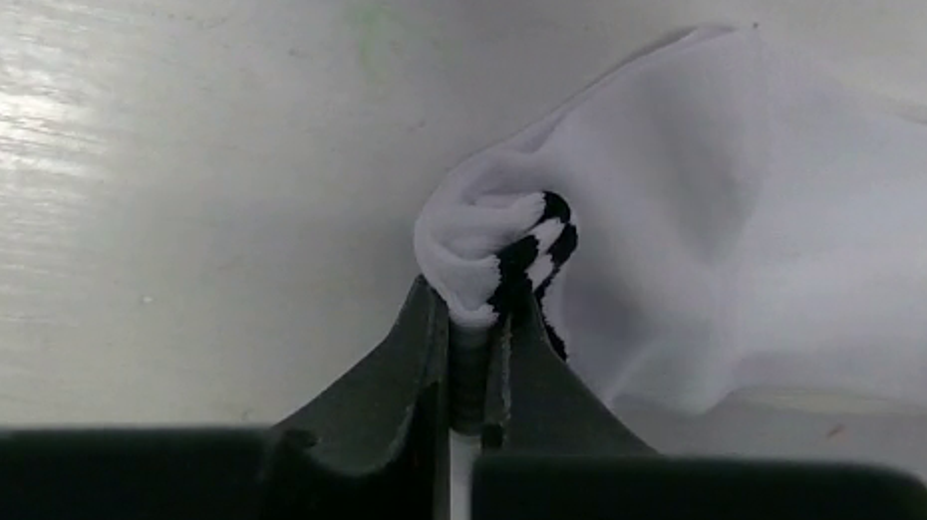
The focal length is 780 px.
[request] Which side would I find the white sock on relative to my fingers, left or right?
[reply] right
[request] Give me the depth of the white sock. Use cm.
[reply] 18.8 centimetres
